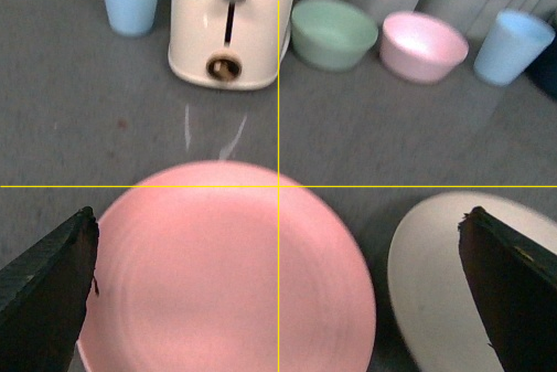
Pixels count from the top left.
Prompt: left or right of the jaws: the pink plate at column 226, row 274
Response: left

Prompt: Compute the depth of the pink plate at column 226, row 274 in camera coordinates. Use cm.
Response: 36.6 centimeters

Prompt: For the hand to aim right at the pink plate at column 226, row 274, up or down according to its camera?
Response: down

